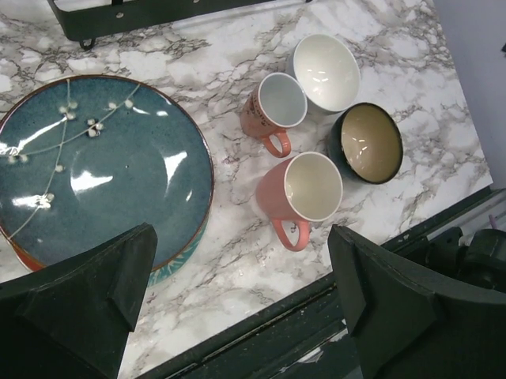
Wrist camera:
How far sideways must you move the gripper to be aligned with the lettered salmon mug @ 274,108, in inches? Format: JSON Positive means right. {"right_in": 1.3}
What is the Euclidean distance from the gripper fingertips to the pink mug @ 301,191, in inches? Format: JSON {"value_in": 11.6}
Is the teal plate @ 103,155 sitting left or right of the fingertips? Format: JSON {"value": "left"}
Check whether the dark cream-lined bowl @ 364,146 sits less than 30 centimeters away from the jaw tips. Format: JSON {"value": false}
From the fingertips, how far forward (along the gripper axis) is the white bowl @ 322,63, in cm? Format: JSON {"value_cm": 38.3}
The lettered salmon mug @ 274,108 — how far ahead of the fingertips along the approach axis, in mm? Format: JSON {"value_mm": 272}
